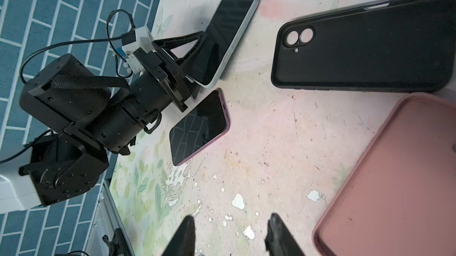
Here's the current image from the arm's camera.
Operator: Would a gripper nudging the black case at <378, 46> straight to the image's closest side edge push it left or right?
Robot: Right.
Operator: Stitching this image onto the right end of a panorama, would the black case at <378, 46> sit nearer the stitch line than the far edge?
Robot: No.
